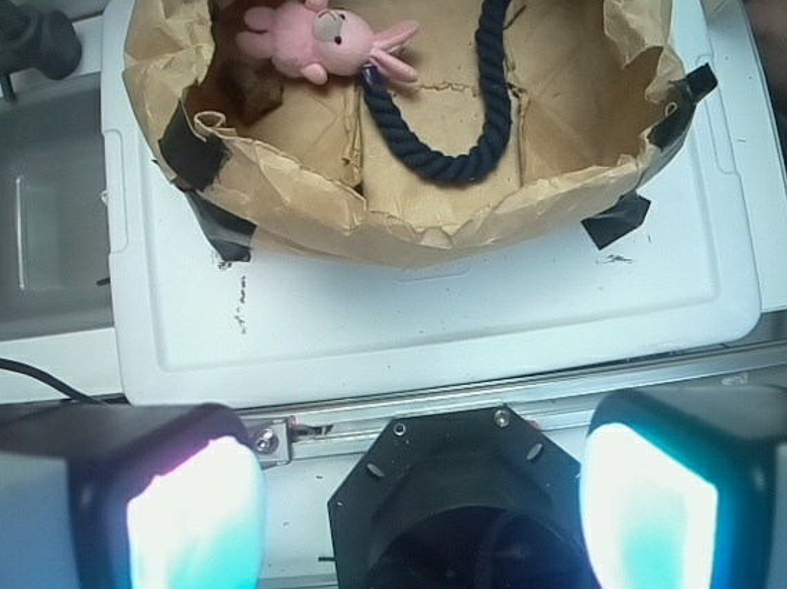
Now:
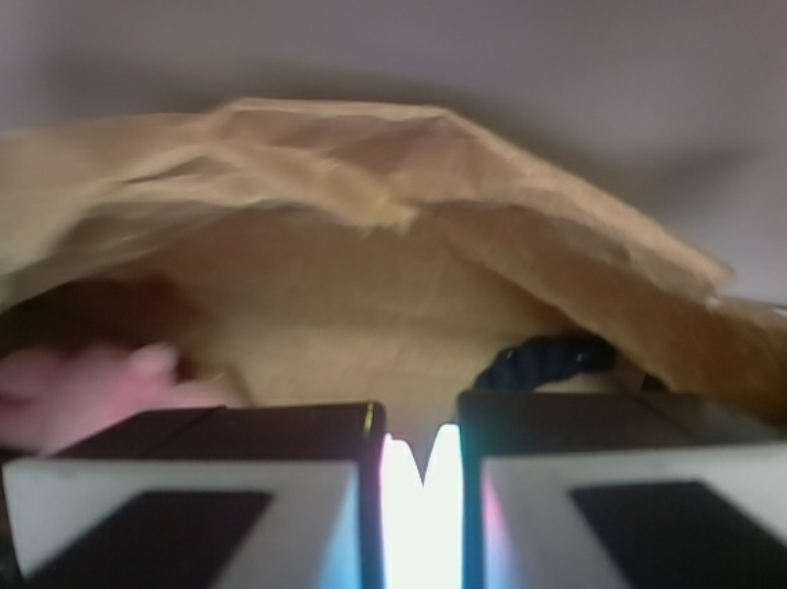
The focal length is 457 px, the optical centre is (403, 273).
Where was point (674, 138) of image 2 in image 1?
out of view
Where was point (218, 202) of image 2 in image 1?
out of view
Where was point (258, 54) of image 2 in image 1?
out of view
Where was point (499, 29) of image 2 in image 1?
out of view
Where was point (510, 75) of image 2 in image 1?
out of view
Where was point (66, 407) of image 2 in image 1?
[284, 25]
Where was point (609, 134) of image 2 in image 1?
out of view
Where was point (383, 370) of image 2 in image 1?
[424, 1]
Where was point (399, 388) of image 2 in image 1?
[435, 8]
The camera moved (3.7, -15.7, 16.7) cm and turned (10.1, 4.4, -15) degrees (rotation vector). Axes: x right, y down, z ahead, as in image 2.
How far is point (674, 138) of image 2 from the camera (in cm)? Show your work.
Match in image 1: out of view, so can't triangulate
Depth ≈ 16.4 cm
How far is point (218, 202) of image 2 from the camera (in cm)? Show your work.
Match in image 1: out of view, so can't triangulate
Depth ≈ 7.2 cm
